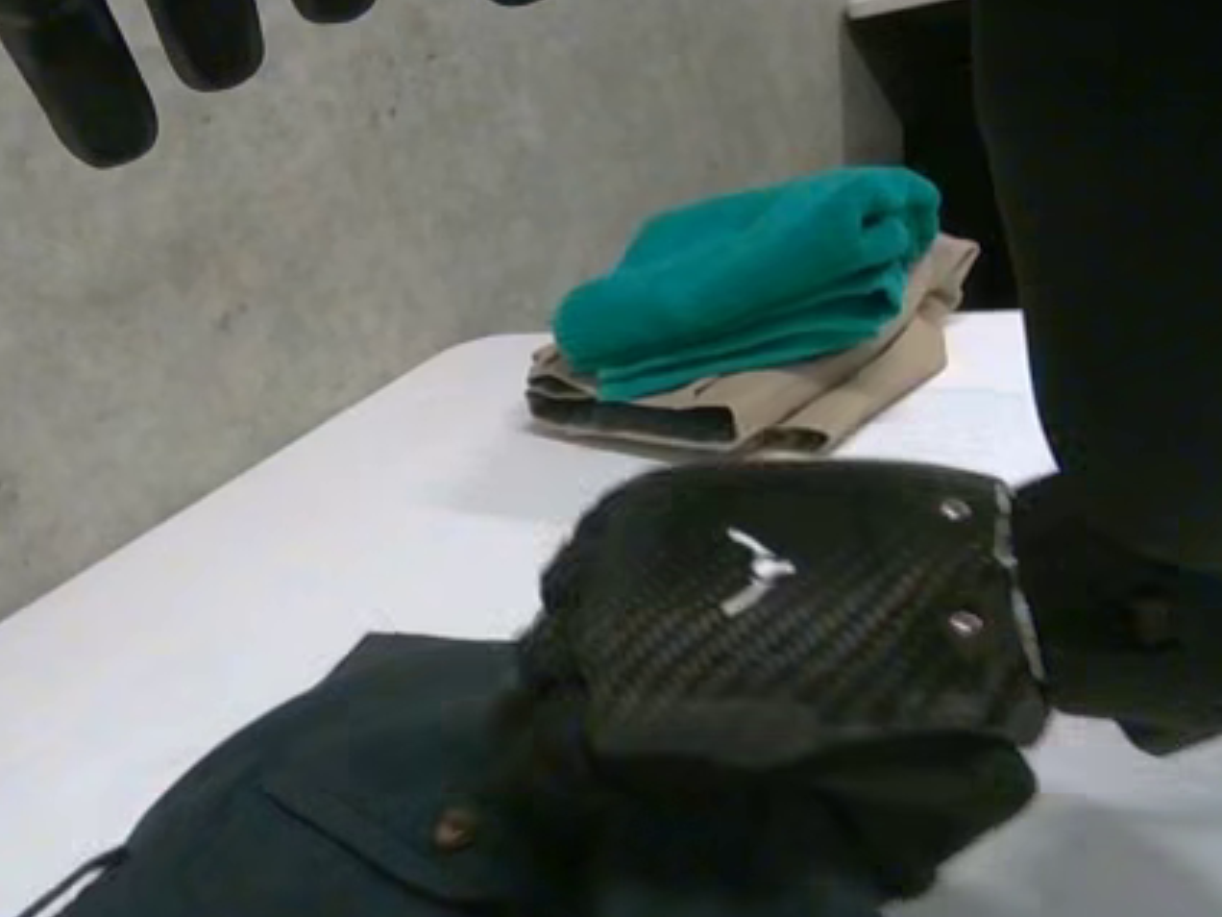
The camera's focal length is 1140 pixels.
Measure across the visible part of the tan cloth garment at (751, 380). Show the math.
True span ≈ 23.8 cm
Edges: (563, 433), (941, 328)
Span in the image = sqrt((941 - 563)^2 + (433 - 328)^2) = 392 px
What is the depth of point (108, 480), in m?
0.754
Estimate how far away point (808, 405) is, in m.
0.621
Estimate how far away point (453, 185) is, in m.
1.021
